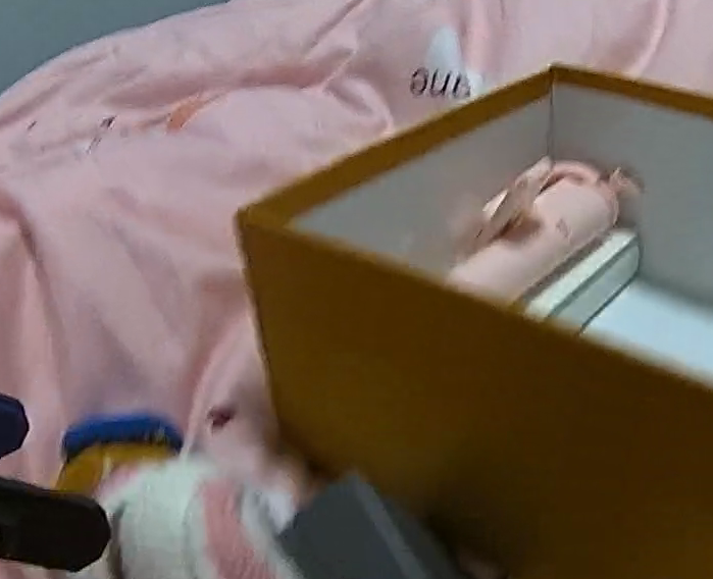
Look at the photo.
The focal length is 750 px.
<question>How far away does point (514, 187) sit from the point where this was shot, in centimeters? Tell me briefly.</question>
<answer>Point (514, 187) sits about 36.6 cm away.</answer>
<question>Tell me how far into the scene point (629, 34) sits, measured from the camera. (Unit: centimeters) Tell me briefly.</question>
<answer>50.5 cm, roughly.</answer>
<question>Note to self: check how much farther point (671, 207) is from the camera than point (278, 264). (Unit: centimeters) Tell me briefly.</question>
<answer>Point (671, 207) is 10.9 cm farther back.</answer>
<question>How much is the distance from point (230, 170) to point (671, 207), in centimeters? Tell me briefly.</question>
<answer>Around 24.0 cm.</answer>
<question>How far is point (455, 474) from where the picture was taken, in centimeters? Tell me briefly.</question>
<answer>Approximately 24.8 cm.</answer>
